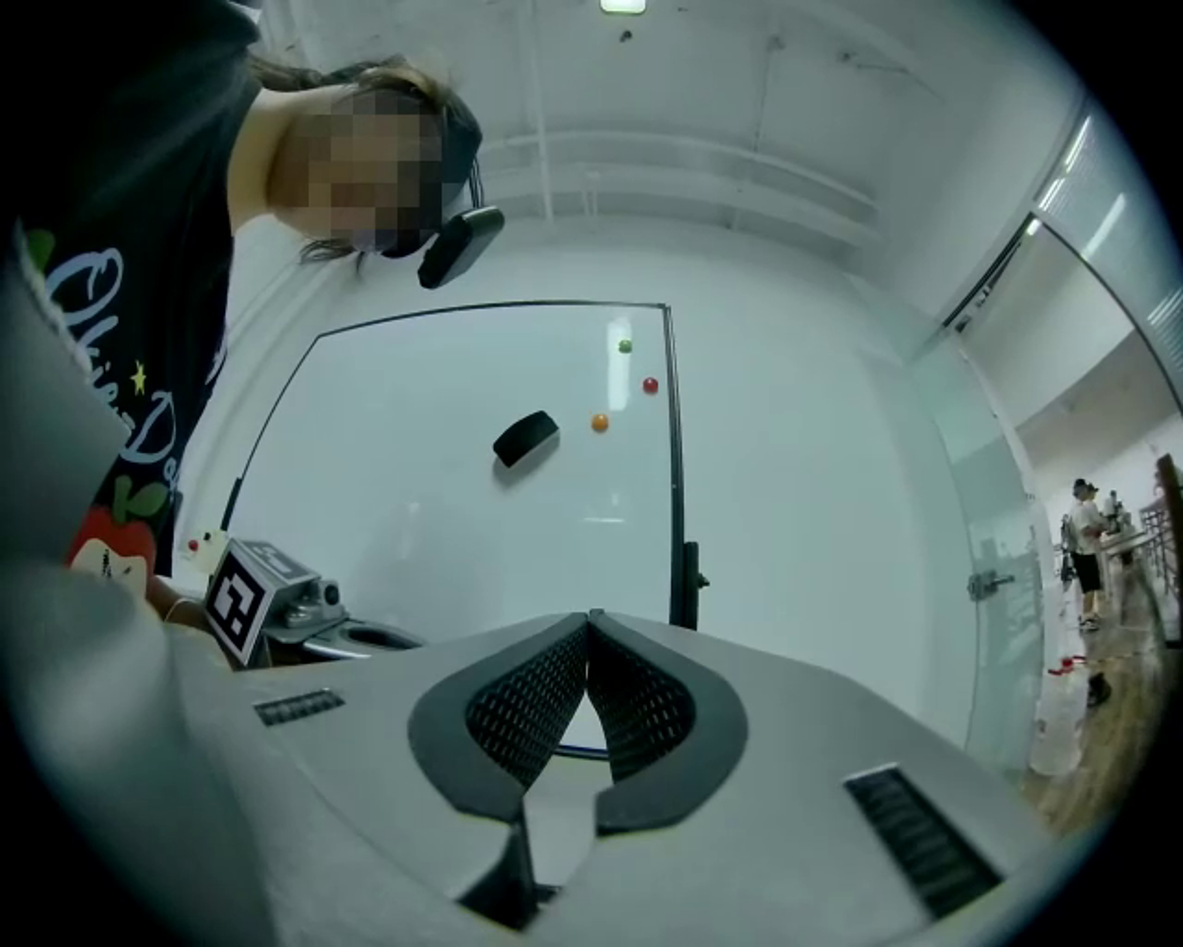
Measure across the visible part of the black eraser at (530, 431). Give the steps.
Actual size ~ 10.3 cm
Opposite edges: (498, 456), (550, 417)
Size in the image = sqrt((550 - 498)**2 + (456 - 417)**2) = 65 px
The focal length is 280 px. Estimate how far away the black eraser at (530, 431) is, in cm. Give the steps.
Depth = focal length * actual size / size in the image = 280 * 10.3 / 65 = 44.4 cm
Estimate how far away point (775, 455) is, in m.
0.824
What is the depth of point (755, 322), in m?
1.072
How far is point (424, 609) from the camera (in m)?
0.368
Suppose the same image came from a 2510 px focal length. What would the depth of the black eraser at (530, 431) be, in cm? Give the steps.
Depth = focal length * actual size / size in the image = 2510 * 10.3 / 65 = 397.7 cm
